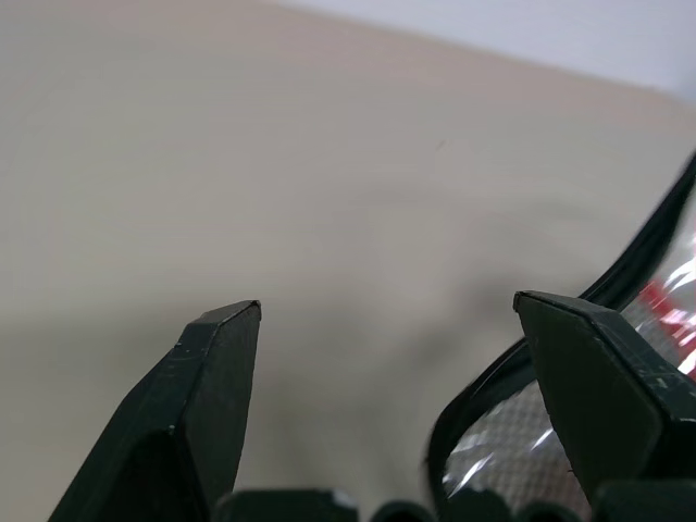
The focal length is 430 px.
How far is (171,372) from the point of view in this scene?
0.220 feet

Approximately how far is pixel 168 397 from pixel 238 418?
0.02m

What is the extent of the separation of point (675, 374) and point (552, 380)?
24mm

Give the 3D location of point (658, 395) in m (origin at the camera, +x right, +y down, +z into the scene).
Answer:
(0.045, 0.019, 0.061)

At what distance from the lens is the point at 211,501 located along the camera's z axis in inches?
2.56

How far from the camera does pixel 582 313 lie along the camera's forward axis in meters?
0.08

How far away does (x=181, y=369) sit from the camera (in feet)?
0.22

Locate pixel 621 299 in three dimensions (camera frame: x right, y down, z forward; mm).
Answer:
(81, 11, 126)

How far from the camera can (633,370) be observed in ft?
0.21

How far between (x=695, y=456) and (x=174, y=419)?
7.2 centimetres

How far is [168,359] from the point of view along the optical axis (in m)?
0.07

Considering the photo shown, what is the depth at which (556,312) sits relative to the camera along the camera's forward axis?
0.09 metres

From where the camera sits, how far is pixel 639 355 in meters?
0.07

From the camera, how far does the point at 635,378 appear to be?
0.06m

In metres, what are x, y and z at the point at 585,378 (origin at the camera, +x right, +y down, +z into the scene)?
(0.042, 0.020, 0.074)
